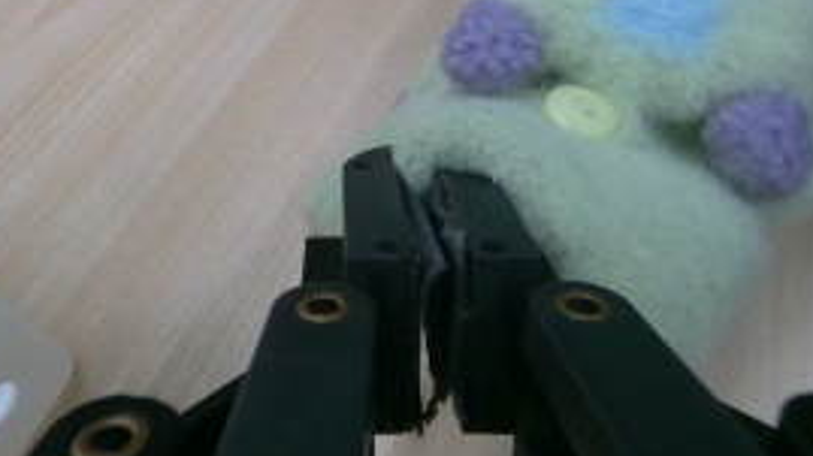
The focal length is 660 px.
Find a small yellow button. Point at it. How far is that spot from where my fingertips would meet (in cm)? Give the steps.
Where the fingertips would meet: at (415, 198), depth ≈ 11.4 cm
Small yellow button: at (581, 107), depth ≈ 9.1 cm
Ahead = object depth - fingertip depth = 9.1 - 11.4 = -2.3 cm
Right of the fingertips ≈ 2.1 cm
Down from the fingertips ≈ -1.4 cm
Total distance = √(ahead² + right² + down²) = √((-2.3)² + 2.1² + (-1.4)²) = 3.4 cm
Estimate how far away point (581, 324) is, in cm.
6.5
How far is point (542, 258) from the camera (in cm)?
7.3
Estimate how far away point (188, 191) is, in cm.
16.4
